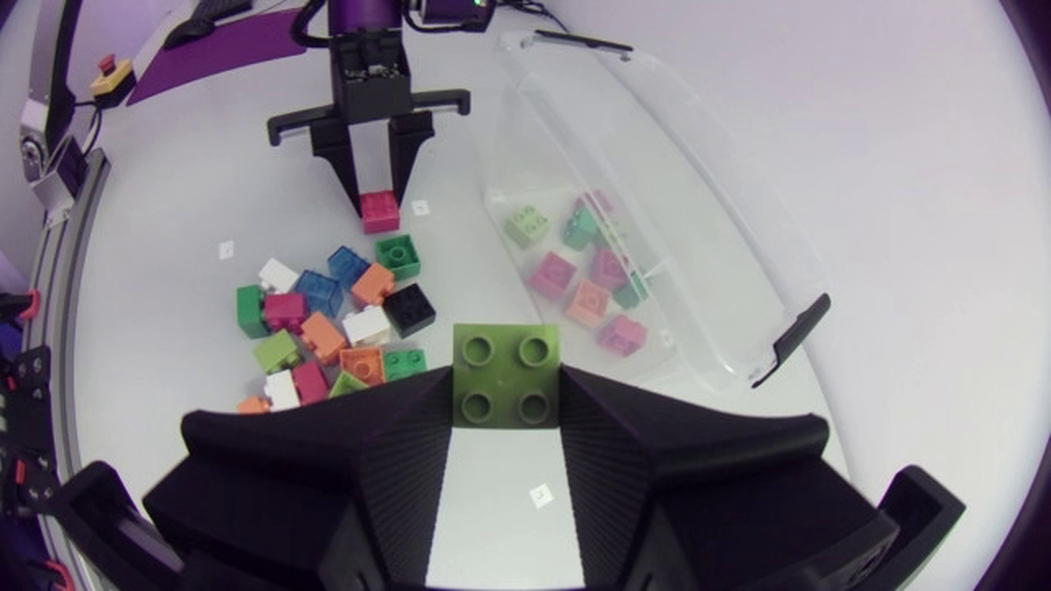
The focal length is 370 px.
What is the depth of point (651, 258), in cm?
16.3
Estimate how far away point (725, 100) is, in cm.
47.8
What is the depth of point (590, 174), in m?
0.185
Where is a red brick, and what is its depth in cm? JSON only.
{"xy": [381, 209], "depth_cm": 30.2}
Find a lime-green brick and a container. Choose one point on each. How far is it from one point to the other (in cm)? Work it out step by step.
Lime-green brick: pixel (504, 376), depth ≈ 9.8 cm
Container: pixel (721, 214), depth ≈ 29.2 cm
Gap in the image plane ≈ 20.6 cm
Depth gap = 29.2 − 9.8 = 19.4 cm
Straight-line distance = √(gap in the image plane² + depth gap²) = √(20.6² + 19.4²) = 28.3 cm
